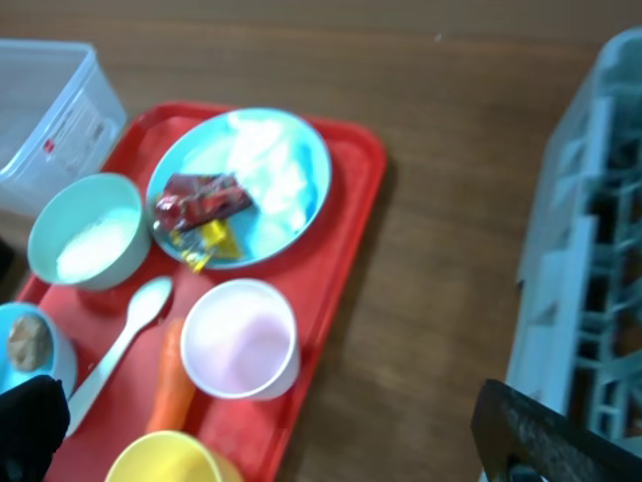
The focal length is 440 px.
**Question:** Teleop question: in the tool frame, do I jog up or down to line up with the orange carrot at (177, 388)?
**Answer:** The gripper should go down.

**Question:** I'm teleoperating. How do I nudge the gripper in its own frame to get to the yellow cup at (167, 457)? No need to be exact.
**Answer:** The fingertips will meet the yellow cup at (167, 457) after a gripper-frame move of 6 cm to the left, 17 cm down and 12 cm forward.

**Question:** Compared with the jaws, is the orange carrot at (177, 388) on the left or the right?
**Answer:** Left for the orange carrot at (177, 388).

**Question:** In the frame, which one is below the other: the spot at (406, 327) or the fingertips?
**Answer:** The fingertips appear below the spot at (406, 327) in the frame.

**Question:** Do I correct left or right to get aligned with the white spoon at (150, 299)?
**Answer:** Should be left.

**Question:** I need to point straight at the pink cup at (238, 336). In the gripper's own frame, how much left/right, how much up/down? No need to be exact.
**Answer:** The alignment correction needed for the pink cup at (238, 336) in the tool frame is 2 cm to the left and 14 cm down.

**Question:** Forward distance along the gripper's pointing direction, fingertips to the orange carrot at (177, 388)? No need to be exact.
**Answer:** Approx. 18 cm.

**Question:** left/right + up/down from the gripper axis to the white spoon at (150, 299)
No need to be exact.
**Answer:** The gripper should go 11 cm to the left and 14 cm down.

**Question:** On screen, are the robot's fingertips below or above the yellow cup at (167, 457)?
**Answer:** In the picture, the robot's fingertips are above the yellow cup at (167, 457).

